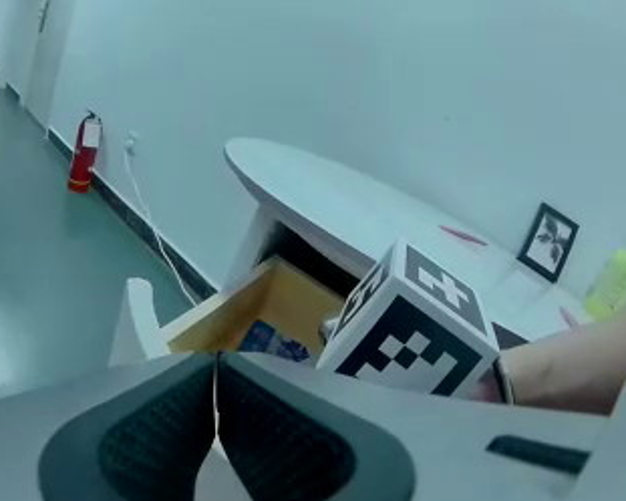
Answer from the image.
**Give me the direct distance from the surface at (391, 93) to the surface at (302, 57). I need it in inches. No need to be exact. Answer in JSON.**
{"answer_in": 12}

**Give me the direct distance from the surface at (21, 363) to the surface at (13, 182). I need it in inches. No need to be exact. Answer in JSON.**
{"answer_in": 49}

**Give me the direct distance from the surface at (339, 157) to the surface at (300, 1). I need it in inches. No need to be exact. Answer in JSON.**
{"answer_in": 22}

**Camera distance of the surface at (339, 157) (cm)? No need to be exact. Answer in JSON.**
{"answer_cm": 92}

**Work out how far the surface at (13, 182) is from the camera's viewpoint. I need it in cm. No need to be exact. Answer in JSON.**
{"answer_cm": 116}

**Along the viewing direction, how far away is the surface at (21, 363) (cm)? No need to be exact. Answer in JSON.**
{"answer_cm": 62}

